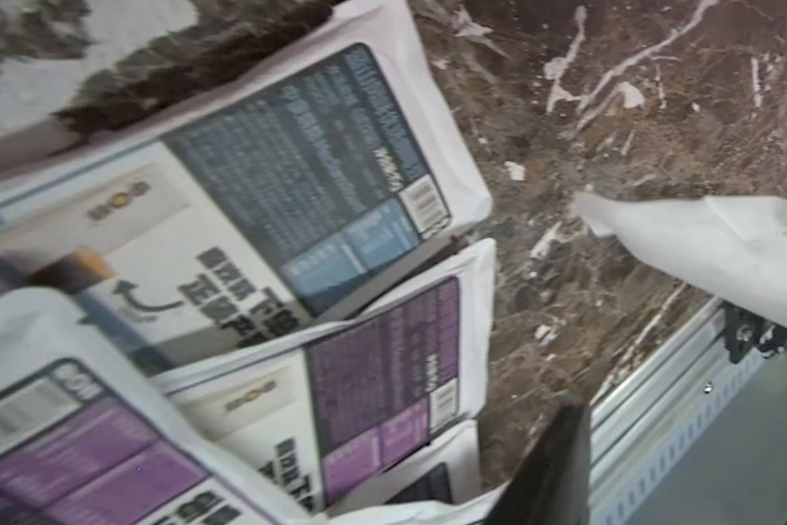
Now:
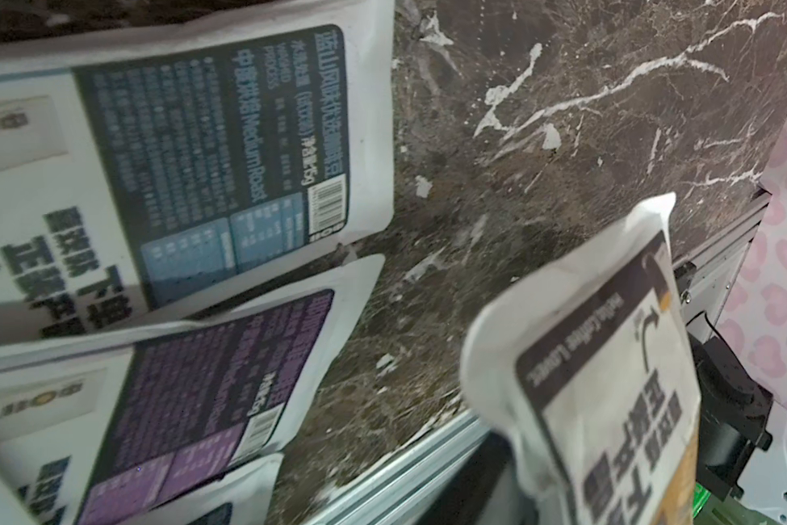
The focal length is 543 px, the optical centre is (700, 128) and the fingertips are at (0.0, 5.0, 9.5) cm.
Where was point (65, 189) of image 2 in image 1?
[202, 233]
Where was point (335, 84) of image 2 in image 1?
[382, 96]
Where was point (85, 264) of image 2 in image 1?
[245, 290]
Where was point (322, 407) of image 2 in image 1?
[499, 378]
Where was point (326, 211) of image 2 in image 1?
[426, 210]
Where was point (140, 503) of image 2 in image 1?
[370, 468]
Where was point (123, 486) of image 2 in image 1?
[347, 456]
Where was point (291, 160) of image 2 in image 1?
[373, 172]
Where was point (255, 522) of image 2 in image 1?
[472, 477]
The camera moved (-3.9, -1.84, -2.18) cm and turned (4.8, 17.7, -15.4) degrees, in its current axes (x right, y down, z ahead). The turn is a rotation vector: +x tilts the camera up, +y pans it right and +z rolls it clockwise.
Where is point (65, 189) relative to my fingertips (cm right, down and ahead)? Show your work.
Match in image 1: (202, 233)
Lens distortion: small
Without the rotation = (202, 233) rotated by (-4.8, -17.7, 15.4) degrees = (-286, 108)
Disparity in x = -286 - 65 = -351 px
Pixels from centre = -286 - 700 = -986 px
Depth = (focal length × move right - pixels from centre × move ahead) / disparity = (543 × (-3.9) - (-986) × (-2.18)) / (-351) = (-2117.7 - 2149.48) / (-351) = -4267.18 / (-351) = 12.2 cm
Right of the camera = (x - centre x) × depth / focal length = (65 - 700) × 12.2 / 543 = -14.3 cm
Down from the camera = (y - centre y) × depth / focal length = (189 - 128) × 12.2 / 543 = 1.4 cm
From the fingertips = (right, down, depth) - fingertips = (-14.3, 1.4, 12.2) - (0.0, 5.0, 9.5) = (-14.3, -3.6, 2.7) cm
Would closing now pinch that exact spot? no
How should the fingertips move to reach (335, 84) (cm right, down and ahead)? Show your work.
Match in image 1: (382, 96)
Lens distortion: small
Without the rotation = (382, 96) rotated by (-4.8, -17.7, 15.4) degrees = (125, 6)
Disparity in x = 125 - 335 = -210 px
Pixels from centre = 125 - 700 = -575 px
Depth = (focal length × move right - pixels from centre × move ahead) / disparity = (543 × (-3.9) - (-575) × (-2.18)) / (-210) = (-2117.7 - 1253.5) / (-210) = -3371.2 / (-210) = 16.1 cm
Right of the camera = (x - centre x) × depth / focal length = (335 - 700) × 16.1 / 543 = -10.8 cm
Down from the camera = (y - centre y) × depth / focal length = (84 - 128) × 16.1 / 543 = -1.3 cm
From the fingertips = (right, down, depth) - fingertips = (-10.8, -1.3, 16.1) - (0.0, 5.0, 9.5) = (-10.8, -6.3, 6.6) cm
Would closing now pinch that exact spot? no
